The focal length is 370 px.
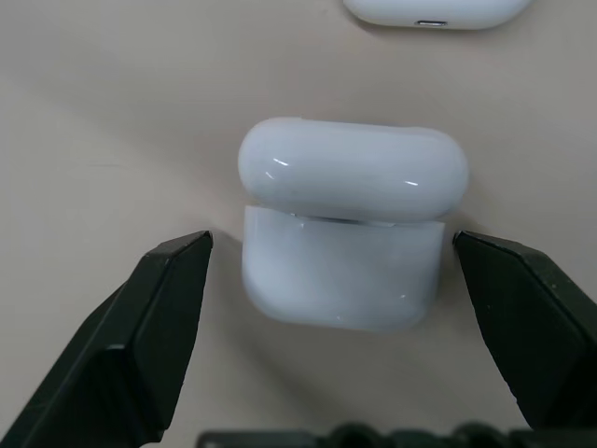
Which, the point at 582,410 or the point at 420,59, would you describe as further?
the point at 420,59

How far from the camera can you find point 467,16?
0.086 meters

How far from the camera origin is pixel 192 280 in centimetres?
8.3

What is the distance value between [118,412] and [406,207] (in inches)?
2.57

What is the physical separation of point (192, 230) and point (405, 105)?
0.068 metres

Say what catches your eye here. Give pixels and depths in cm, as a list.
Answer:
- white case (347,234): 8.7 cm

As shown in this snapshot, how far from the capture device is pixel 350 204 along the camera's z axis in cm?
7.8

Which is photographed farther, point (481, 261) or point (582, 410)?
point (481, 261)

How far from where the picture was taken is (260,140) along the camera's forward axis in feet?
0.257

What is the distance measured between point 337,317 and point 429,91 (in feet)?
0.216

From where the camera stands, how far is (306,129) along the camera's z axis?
0.078m

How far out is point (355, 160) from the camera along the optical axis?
75mm

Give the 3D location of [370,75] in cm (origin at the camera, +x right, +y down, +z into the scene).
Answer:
(2.0, -4.2, 10.1)

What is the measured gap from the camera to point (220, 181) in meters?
0.103

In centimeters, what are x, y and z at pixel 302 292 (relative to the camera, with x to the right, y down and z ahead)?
(0.1, 1.6, 8.8)

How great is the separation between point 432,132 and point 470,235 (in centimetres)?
2.8

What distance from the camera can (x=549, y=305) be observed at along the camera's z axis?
0.064 metres
